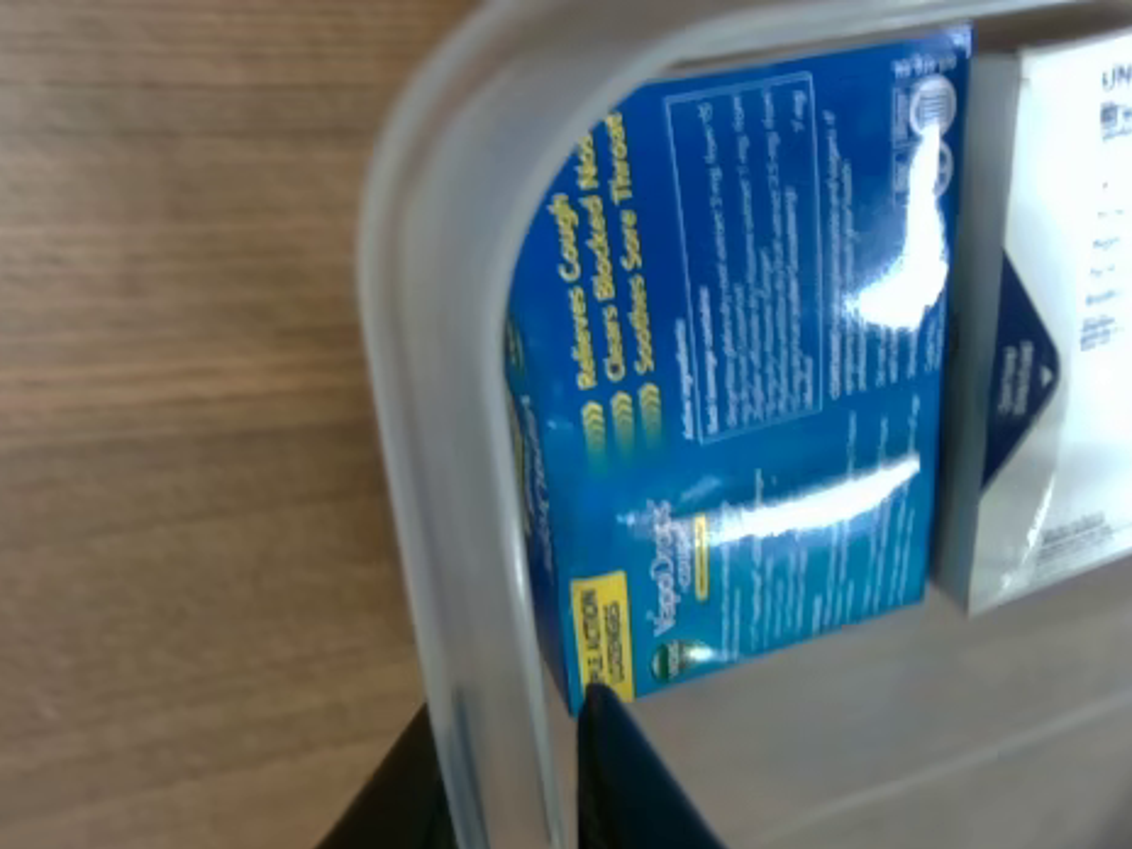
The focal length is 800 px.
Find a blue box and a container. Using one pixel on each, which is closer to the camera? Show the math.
Blue box: pixel (728, 308), depth ≈ 12.0 cm
Container: pixel (977, 757), depth ≈ 24.6 cm
Compare the depths: 12.0 < 24.6
Closer to the camera: blue box
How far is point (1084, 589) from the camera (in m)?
0.230
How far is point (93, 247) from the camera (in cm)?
12.8
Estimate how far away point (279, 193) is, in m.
0.133
